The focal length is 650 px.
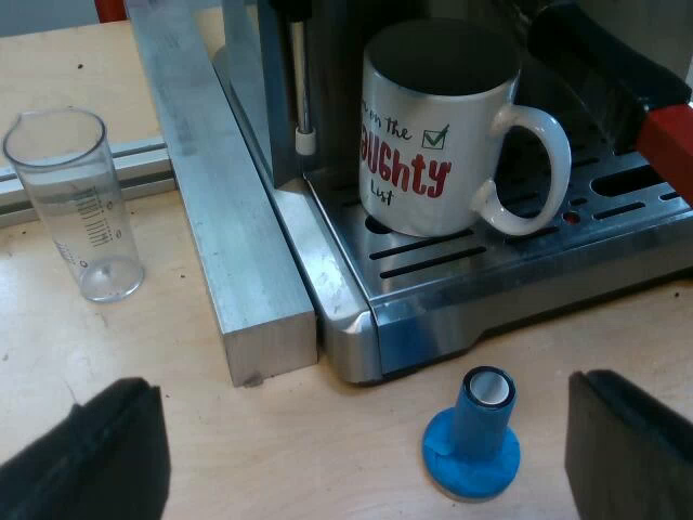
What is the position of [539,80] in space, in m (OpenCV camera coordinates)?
(0.121, -0.128, 0.433)

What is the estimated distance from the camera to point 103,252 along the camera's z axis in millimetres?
390

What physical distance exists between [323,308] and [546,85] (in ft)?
0.723

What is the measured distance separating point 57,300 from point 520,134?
0.323 m

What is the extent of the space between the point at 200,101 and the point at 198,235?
0.470 ft

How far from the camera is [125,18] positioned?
69.2cm

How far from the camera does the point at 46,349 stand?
1.296 ft

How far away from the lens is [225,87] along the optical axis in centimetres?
50.1

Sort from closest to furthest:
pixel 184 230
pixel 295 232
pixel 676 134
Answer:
pixel 676 134, pixel 295 232, pixel 184 230

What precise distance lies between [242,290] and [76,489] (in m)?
0.278

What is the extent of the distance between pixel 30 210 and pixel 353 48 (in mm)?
259

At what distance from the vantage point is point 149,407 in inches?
4.39

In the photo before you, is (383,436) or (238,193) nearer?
(383,436)

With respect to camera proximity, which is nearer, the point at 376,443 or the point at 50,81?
the point at 376,443

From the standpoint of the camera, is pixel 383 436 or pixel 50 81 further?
pixel 50 81

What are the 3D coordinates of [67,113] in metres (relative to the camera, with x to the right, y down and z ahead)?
(-0.160, -0.091, 0.369)

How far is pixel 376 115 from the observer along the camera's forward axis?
341 mm

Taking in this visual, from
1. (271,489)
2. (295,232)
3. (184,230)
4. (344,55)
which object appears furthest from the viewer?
(184,230)

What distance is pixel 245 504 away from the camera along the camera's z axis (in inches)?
13.11

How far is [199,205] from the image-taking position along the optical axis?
0.408 metres

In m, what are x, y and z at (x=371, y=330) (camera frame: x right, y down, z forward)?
(0.009, 0.029, 0.346)

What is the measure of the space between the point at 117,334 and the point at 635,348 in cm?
31.6

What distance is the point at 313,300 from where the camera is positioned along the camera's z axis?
1.192ft
